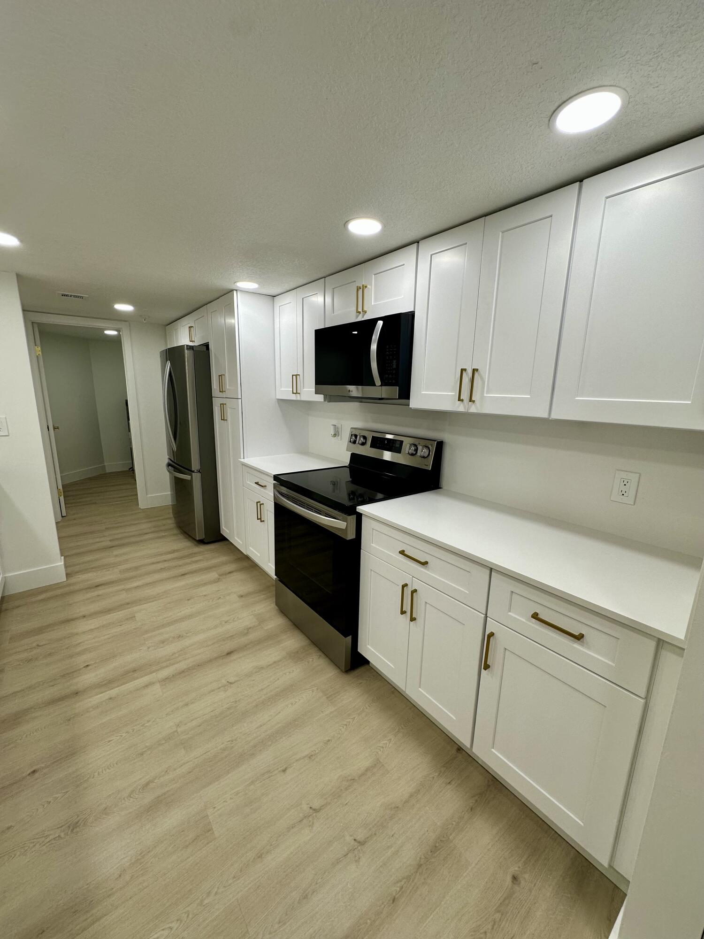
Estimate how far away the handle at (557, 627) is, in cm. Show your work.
Endpoints: (530, 614), (583, 639)
Actual size ≈ 17.5 cm
Size in pixels = sqrt((583 - 530)^2 + (639 - 614)^2) = 59 px
Focal length ≈ 380 px
Distance from the camera = focal length * actual size / size in pixels = 380 * 17.5 / 59 = 112.7 cm
